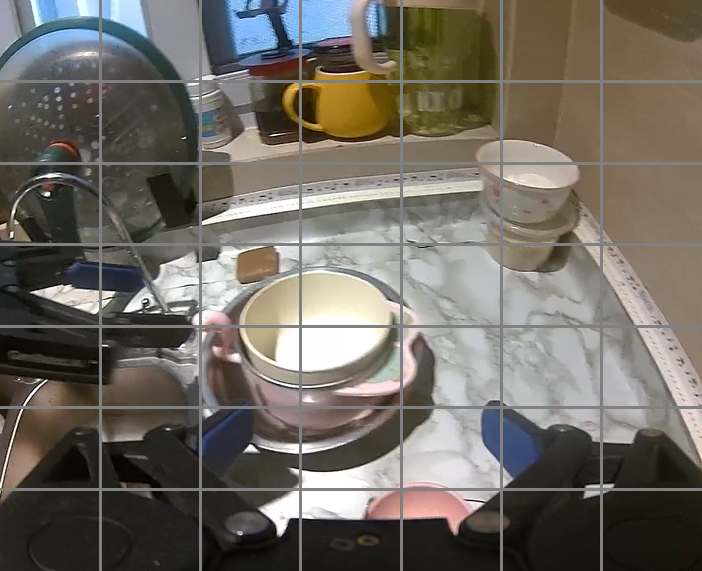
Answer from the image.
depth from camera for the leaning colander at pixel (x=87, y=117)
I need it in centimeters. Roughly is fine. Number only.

37

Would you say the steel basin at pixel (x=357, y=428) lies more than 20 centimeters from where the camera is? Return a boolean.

true

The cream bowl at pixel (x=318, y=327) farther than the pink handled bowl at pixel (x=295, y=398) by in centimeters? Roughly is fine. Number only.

8

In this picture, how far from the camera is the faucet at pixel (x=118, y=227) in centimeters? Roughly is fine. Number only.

34

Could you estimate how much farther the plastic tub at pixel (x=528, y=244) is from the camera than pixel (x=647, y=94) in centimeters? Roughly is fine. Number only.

16

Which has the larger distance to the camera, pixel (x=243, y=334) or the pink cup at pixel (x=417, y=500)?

pixel (x=243, y=334)

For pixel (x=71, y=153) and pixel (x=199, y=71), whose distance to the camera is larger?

pixel (x=199, y=71)

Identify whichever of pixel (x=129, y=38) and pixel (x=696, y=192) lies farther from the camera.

pixel (x=129, y=38)

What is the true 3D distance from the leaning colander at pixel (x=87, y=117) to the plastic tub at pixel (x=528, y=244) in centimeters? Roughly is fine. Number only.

53

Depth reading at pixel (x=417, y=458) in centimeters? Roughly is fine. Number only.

31

